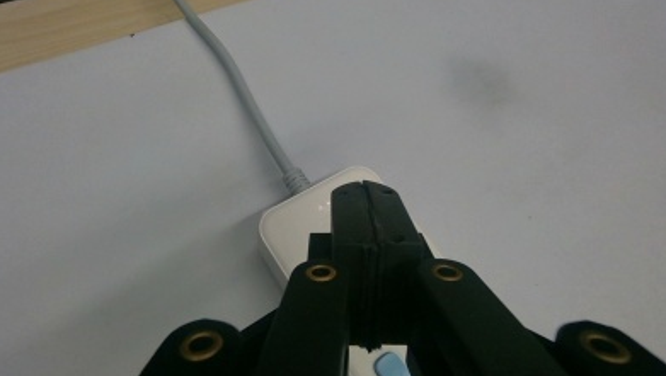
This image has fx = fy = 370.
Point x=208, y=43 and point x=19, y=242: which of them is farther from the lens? Point x=208, y=43
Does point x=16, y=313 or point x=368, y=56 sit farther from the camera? Point x=368, y=56
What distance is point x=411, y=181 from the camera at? 9.2 inches
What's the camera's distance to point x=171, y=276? 7.2 inches
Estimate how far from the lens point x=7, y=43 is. 10.1 inches
